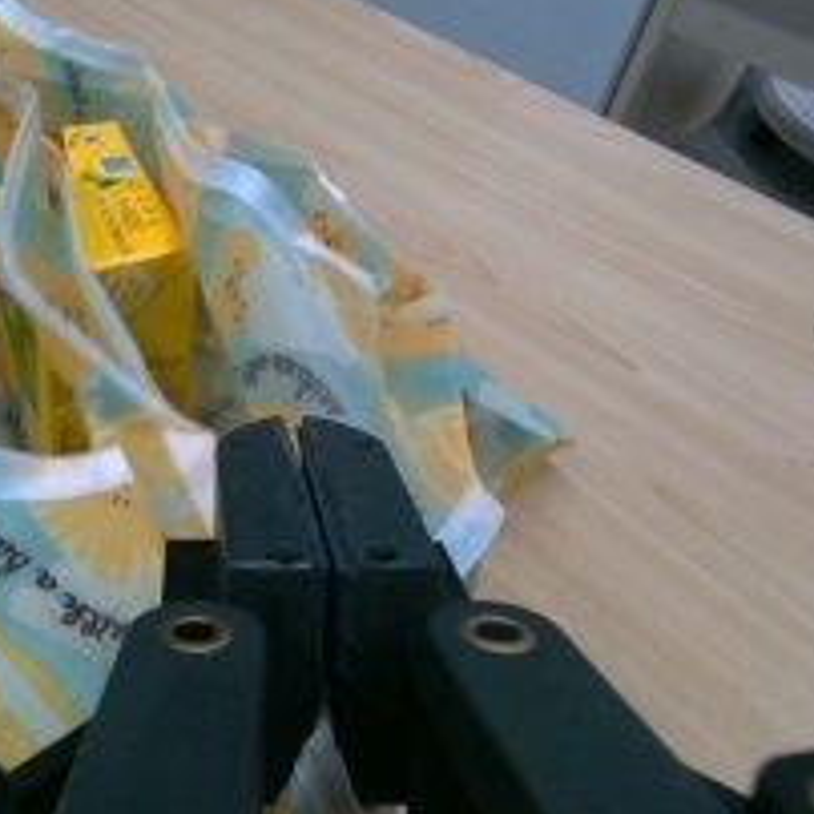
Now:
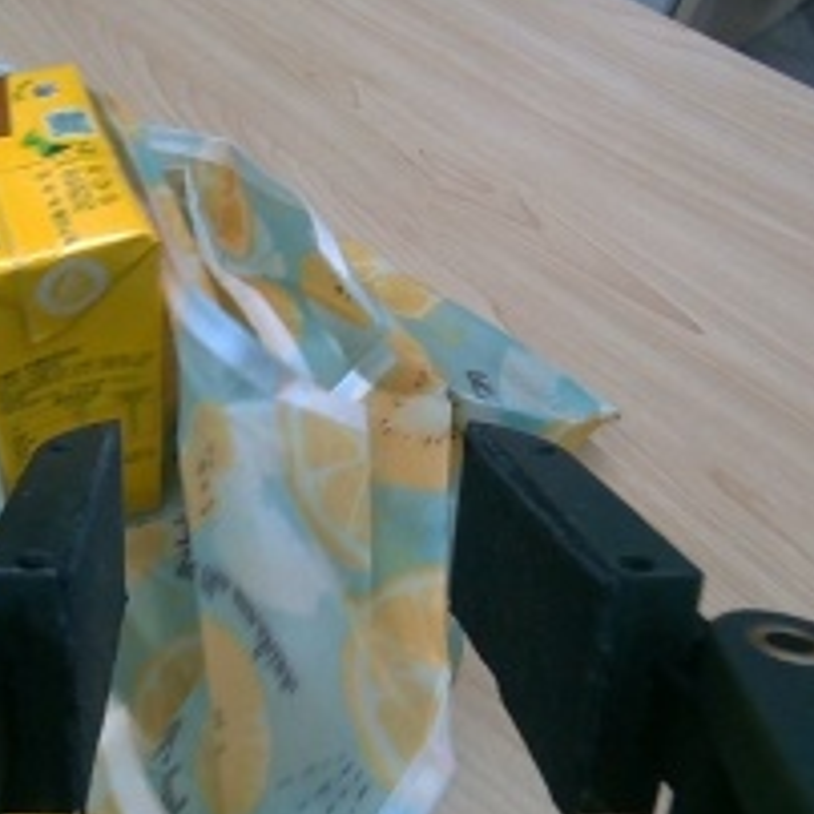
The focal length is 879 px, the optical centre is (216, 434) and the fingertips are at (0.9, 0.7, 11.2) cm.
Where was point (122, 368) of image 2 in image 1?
[159, 370]
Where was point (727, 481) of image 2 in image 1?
[667, 493]
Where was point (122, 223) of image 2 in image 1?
[166, 241]
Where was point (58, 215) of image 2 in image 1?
[115, 232]
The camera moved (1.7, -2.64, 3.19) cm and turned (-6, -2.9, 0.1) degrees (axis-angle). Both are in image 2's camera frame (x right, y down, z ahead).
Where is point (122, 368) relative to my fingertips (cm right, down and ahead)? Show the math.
In image 1: (159, 370)
Lens distortion: small
Without the rotation = (159, 370) rotated by (6, 2.9, -0.1) degrees = (203, 277)
Shift in y = 277 - 368 = -91 px
Pixels from centre = 277 - 434 = -157 px
Depth = (focal length · move down - pixels from centre · move ahead) / shift = (879 · (-2.64) - (-157) · 3.19) / (-91) = (-2320.56 - (-500.83)) / (-91) = -1819.73 / (-91) = 20.0 cm
Right of the camera = (x - centre x) · depth / focal length = (122 - 216) · 20.0 / 879 = -2.1 cm
Down from the camera = (y - centre y) · depth / focal length = (368 - 434) · 20.0 / 879 = -1.5 cm
Offset = (right, down, depth) - fingertips = (-2.1, -1.5, 20.0) - (0.9, 0.7, 11.2) = (-3.0, -2.2, 8.8) cm
Between the fingers? no
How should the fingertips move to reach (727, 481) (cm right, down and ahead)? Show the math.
In image 1: (667, 493)
Lens distortion: small
Without the rotation = (667, 493) rotated by (6, 2.9, -0.1) degrees = (724, 400)
Shift in y = 400 - 481 = -81 px
Pixels from centre = 400 - 434 = -34 px
Depth = (focal length · move down - pixels from centre · move ahead) / shift = (879 · (-2.64) - (-34) · 3.19) / (-81) = (-2320.56 - (-108.46)) / (-81) = -2212.1 / (-81) = 27.3 cm
Right of the camera = (x - centre x) · depth / focal length = (727 - 216) · 27.3 / 879 = 15.9 cm
Down from the camera = (y - centre y) · depth / focal length = (481 - 434) · 27.3 / 879 = 1.5 cm
Offset = (right, down, depth) - fingertips = (15.9, 1.5, 27.3) - (0.9, 0.7, 11.2) = (15.0, 0.8, 16.1) cm
Between the fingers? no
